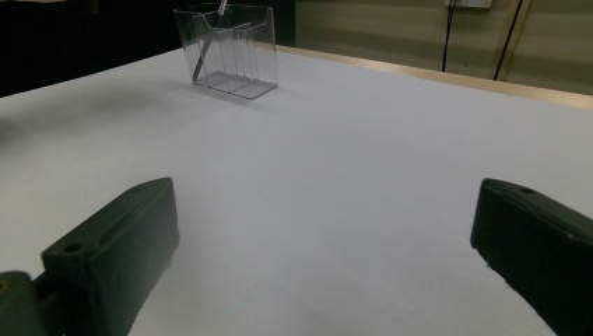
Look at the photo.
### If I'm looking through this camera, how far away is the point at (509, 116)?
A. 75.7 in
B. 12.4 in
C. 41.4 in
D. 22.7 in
B. 12.4 in

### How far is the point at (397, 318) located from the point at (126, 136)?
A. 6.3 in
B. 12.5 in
B. 12.5 in

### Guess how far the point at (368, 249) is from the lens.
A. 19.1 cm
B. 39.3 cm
A. 19.1 cm

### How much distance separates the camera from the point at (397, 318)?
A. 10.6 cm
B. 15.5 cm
B. 15.5 cm

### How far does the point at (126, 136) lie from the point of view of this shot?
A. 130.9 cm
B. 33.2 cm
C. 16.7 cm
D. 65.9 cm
B. 33.2 cm

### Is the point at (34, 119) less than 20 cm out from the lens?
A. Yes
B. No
B. No

